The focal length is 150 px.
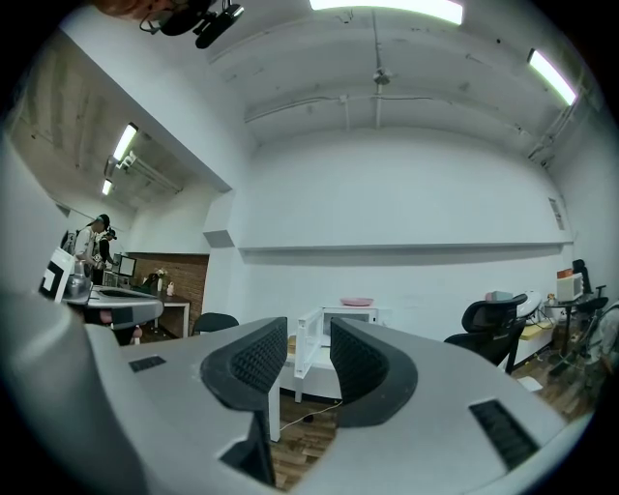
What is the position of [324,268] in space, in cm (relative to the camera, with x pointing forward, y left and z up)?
(136.0, -16.0, -22.6)

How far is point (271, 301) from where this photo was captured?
141.2 cm

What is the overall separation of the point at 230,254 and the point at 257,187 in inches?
34.80

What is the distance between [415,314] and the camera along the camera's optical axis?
102.1 cm

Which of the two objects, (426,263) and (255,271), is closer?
(426,263)

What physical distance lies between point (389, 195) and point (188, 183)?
368.3 cm

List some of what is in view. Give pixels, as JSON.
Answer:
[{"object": "microwave", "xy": [349, 318]}]

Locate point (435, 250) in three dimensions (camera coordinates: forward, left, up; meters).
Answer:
(1.106, -1.203, -0.060)

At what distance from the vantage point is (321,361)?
611mm

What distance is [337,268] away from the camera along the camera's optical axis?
4.354 ft

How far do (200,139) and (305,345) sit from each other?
1850 mm

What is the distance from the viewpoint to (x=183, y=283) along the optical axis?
1899 mm

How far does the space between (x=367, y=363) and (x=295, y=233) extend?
131.9 centimetres

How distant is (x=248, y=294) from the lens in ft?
4.931

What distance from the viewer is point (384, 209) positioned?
3.924ft

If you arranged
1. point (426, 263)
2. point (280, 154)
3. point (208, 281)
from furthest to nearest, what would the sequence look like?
point (280, 154)
point (208, 281)
point (426, 263)

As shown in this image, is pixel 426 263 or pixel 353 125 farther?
pixel 353 125

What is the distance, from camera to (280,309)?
1361 mm
